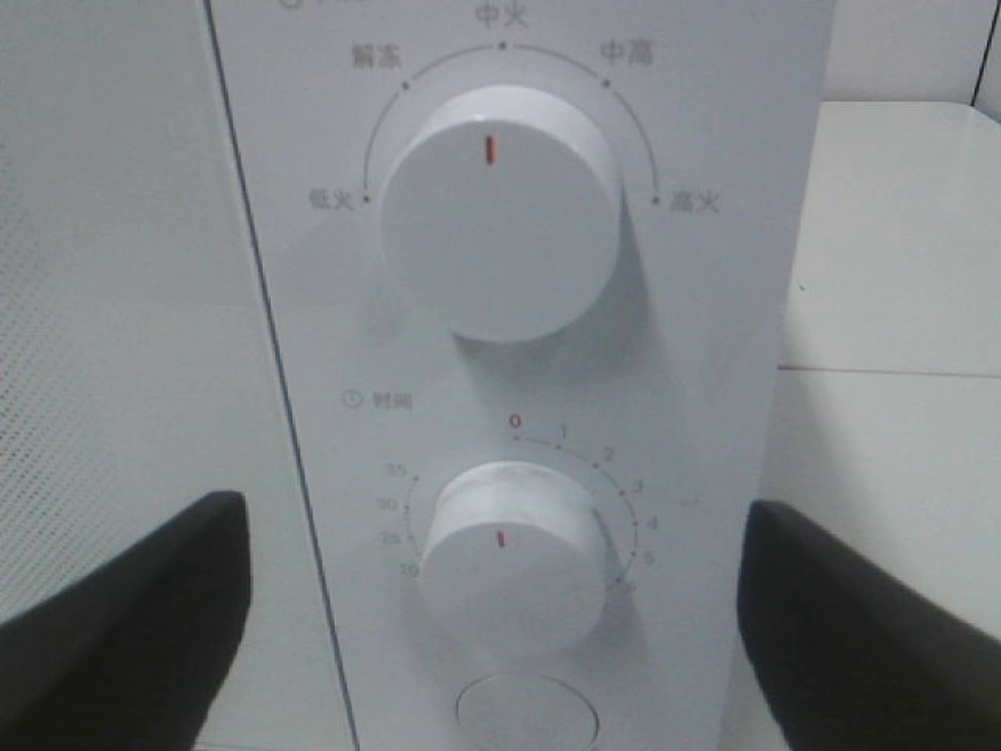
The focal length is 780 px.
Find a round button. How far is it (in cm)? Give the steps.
Pixel: (526, 712)
Edges: (457, 711), (593, 711)
Span in the image = 593 − 457 = 136 px
Physical span ≈ 3.3 cm
Depth = focal length × physical span / span in the image = 780 × 3.3 / 136 = 18.9 cm
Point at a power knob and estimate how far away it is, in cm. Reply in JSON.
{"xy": [496, 210], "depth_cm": 11.3}
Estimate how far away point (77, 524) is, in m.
0.18
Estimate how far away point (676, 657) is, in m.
0.18
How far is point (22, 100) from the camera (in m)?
0.13
